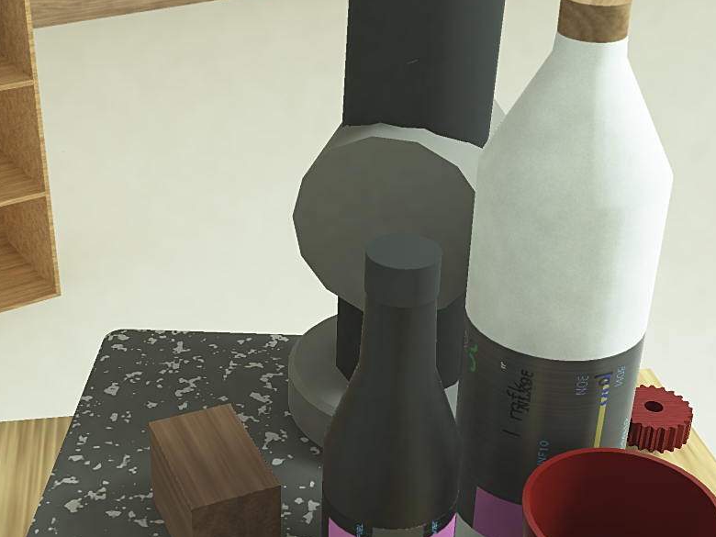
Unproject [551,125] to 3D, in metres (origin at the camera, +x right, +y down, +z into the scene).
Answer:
(0.083, -0.061, 0.493)

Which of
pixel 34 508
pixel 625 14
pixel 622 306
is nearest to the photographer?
pixel 625 14

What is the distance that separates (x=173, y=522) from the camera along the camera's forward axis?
629 mm

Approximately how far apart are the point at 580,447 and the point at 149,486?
0.264 metres

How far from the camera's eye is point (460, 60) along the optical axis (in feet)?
1.986

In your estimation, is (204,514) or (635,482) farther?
(204,514)

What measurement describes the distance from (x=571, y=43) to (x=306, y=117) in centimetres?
250.2

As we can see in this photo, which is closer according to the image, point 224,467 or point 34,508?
point 224,467

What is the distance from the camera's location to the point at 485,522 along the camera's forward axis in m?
0.587

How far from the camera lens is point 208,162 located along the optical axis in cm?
269.6

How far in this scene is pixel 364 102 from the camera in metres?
0.627

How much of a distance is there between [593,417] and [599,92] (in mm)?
156

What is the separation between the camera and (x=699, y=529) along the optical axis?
0.517 meters

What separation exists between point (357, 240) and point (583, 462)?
0.181 metres

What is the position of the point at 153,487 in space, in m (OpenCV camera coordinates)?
(-0.117, 0.125, 0.661)

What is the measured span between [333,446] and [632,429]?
0.979ft

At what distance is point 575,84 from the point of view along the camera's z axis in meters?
0.490

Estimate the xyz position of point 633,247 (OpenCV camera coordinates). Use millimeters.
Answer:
(121, -9, 505)

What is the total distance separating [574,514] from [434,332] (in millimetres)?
141

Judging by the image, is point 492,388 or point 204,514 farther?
point 204,514

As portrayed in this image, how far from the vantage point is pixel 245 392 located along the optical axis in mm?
764

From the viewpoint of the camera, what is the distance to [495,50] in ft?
2.038

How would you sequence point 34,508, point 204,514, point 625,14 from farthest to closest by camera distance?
1. point 34,508
2. point 204,514
3. point 625,14
